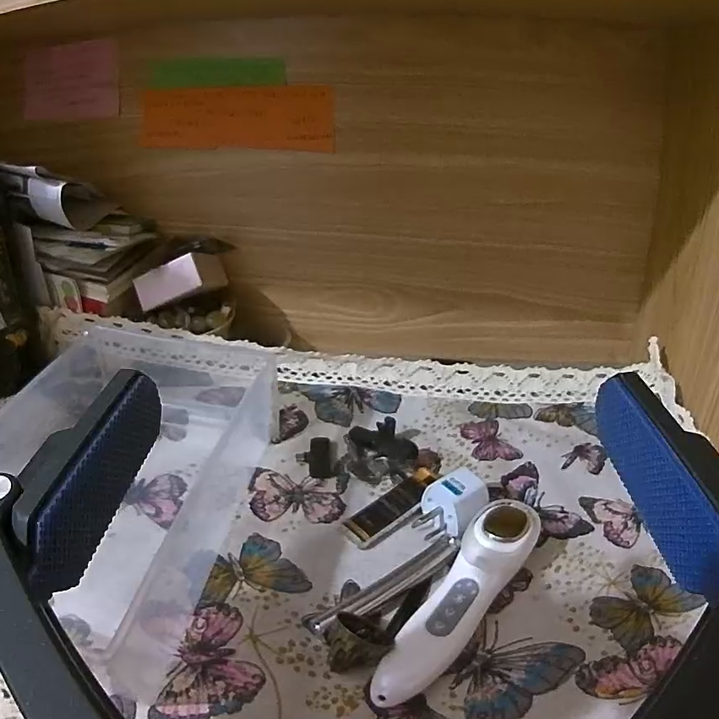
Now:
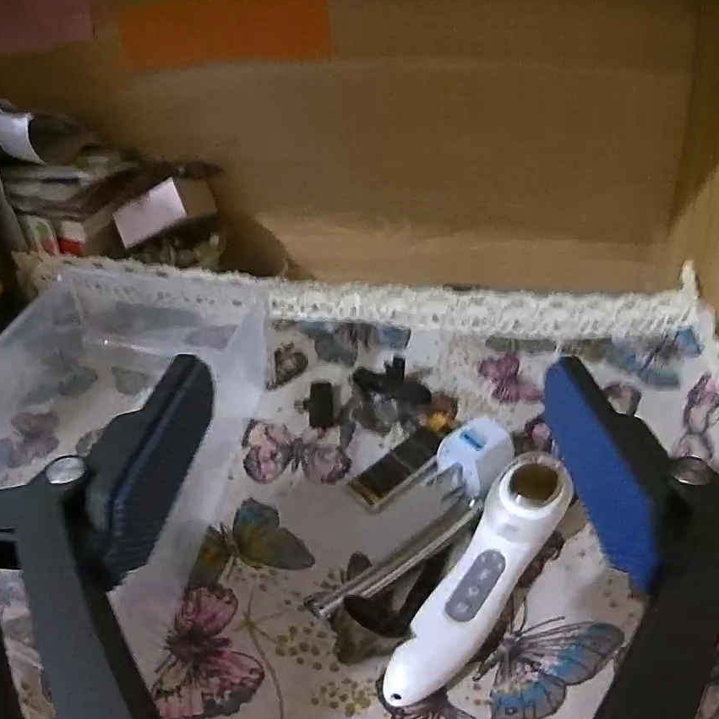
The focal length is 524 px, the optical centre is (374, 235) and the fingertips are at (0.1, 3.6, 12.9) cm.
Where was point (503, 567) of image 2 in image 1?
[476, 592]
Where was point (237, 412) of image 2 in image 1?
[243, 462]
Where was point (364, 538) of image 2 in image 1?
[356, 568]
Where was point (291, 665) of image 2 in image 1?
[289, 672]
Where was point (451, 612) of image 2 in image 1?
[430, 629]
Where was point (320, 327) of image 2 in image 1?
[320, 391]
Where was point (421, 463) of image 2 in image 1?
[407, 508]
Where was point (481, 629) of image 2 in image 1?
[456, 645]
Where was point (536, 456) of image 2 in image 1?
[509, 503]
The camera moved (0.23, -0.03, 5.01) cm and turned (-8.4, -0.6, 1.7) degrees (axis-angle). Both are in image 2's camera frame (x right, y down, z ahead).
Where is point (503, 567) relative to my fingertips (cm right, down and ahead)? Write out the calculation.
Same point in image 1: (476, 592)
Lens distortion: too large to triangulate
Depth by eye: about 20.1 cm
Right of the camera: about 5.9 cm
Down from the camera: about 15.3 cm
Offset = (right, down, depth) - fingertips = (5.9, 15.3, 20.1) - (0.1, 3.6, 12.9) = (5.8, 11.7, 7.2) cm
Is that point where the fingertips would close? no
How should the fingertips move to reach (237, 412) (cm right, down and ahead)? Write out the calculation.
Same point in image 1: (243, 462)
Lens distortion: too large to triangulate
Depth by eye: about 29.5 cm
Right of the camera: about -8.3 cm
Down from the camera: about 10.7 cm
Offset = (right, down, depth) - fingertips = (-8.3, 10.7, 29.5) - (0.1, 3.6, 12.9) = (-8.4, 7.1, 16.6) cm
Is that point where the fingertips would close? no
